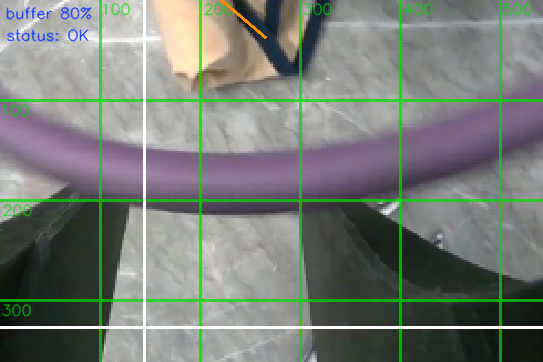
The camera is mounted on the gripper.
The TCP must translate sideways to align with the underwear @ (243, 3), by 1.1 centimeters to the right.
